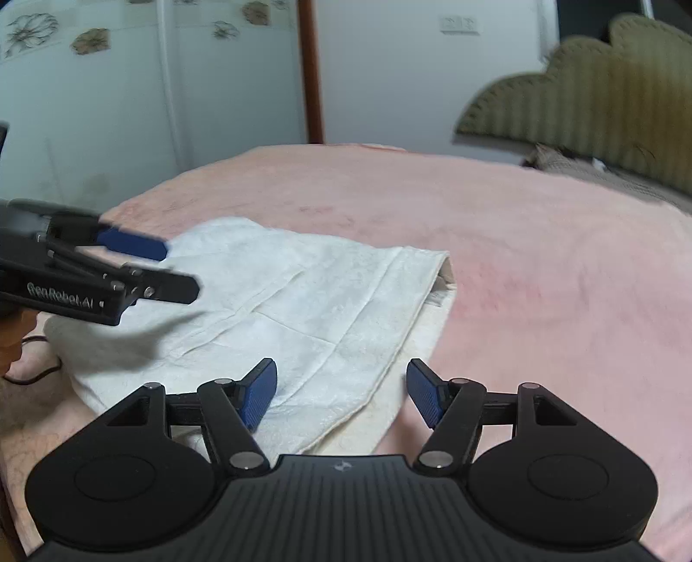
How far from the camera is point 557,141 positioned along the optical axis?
101.9 cm

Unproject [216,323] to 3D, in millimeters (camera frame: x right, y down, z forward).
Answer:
(-82, 19, 193)

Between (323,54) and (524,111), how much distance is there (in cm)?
102.9

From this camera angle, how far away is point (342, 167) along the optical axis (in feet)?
2.025

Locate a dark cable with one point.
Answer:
(35, 378)

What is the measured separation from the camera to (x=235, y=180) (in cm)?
59.1

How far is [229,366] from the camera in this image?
0.526 ft

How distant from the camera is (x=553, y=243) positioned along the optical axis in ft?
1.097

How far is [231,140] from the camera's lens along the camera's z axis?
1.149m

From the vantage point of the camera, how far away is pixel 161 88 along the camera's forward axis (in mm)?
785

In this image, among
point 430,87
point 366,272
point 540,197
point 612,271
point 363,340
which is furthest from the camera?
point 430,87

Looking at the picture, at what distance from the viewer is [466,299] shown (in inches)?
10.39

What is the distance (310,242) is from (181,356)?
15.0 centimetres

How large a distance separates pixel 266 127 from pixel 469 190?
1149mm

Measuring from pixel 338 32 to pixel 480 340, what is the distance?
1679 millimetres

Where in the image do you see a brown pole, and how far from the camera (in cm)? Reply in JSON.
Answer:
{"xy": [312, 69], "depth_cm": 136.5}

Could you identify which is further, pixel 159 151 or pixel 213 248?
pixel 159 151

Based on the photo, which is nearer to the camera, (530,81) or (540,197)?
(540,197)

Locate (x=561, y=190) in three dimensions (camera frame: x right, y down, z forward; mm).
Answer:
(405, -192, 485)
